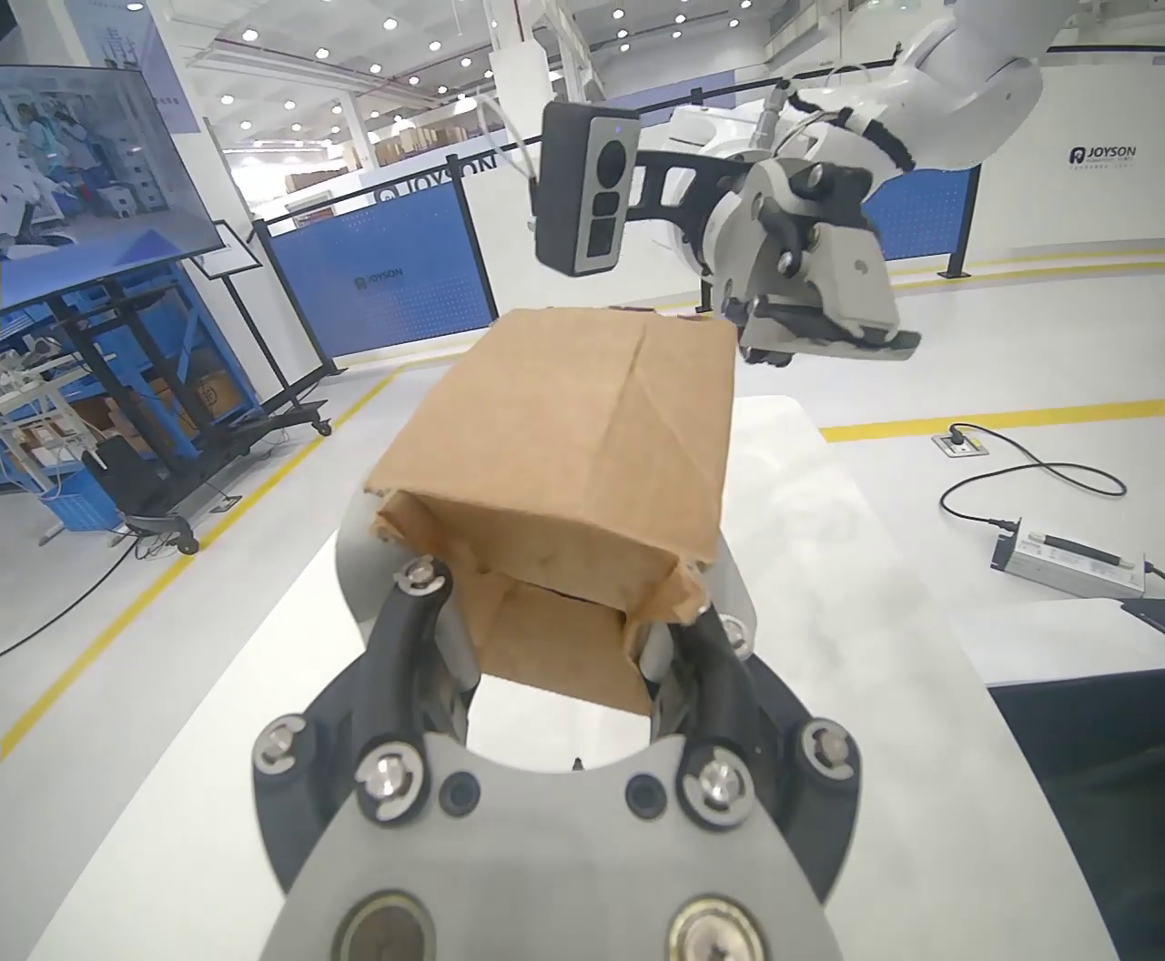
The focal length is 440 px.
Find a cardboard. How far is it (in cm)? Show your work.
Location: (560, 469)
Opposite edges: (368, 481), (719, 520)
Span in pixels = √((719 - 368)² + (520 - 481)²) = 353 px
Physical span ≈ 6.9 cm
Distance = focal length × physical span / span in pixels = 440 × 6.9 / 353 = 8.6 cm
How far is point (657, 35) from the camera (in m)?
4.380
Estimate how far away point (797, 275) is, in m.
0.168
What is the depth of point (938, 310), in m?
2.147
